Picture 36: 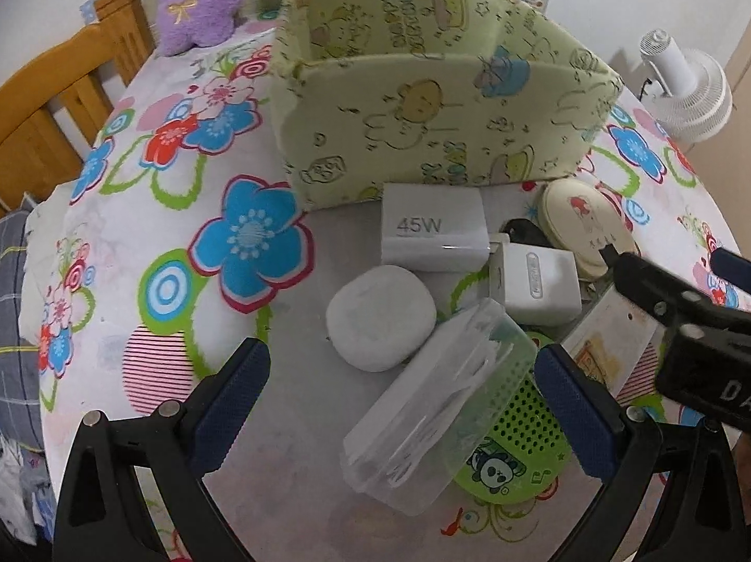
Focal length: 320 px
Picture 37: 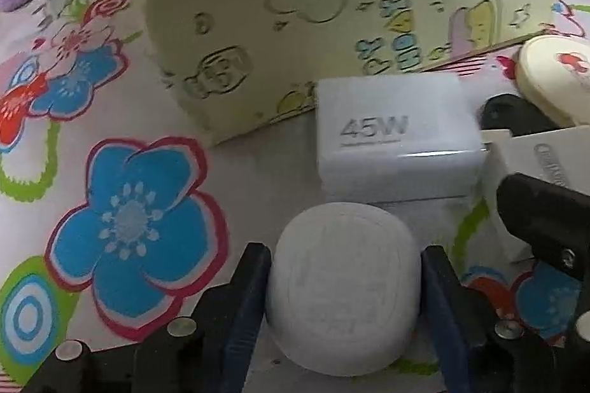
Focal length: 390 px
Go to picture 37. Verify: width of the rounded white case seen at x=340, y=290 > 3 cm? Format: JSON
{"value": true}
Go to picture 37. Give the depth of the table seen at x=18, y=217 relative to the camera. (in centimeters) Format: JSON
{"value_cm": 14.0}
